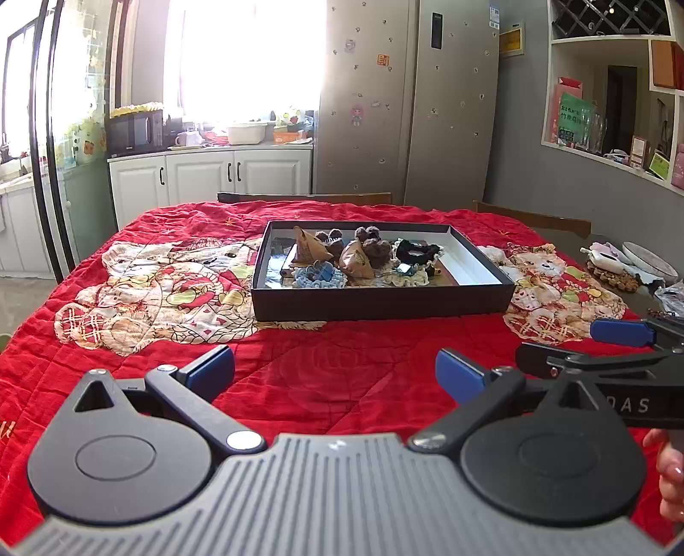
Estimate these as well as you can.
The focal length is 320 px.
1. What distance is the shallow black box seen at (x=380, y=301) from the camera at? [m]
That's 0.344 meters.
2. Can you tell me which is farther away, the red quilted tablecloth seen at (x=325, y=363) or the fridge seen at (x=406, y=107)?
The fridge.
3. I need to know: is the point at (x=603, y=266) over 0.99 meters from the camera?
nope
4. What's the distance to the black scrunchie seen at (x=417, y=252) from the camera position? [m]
Roughly 0.460 meters from the viewpoint.
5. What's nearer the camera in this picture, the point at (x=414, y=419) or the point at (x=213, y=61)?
The point at (x=414, y=419) is the nearer one.
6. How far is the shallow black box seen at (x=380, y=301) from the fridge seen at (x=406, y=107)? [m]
They're about 1.328 meters apart.
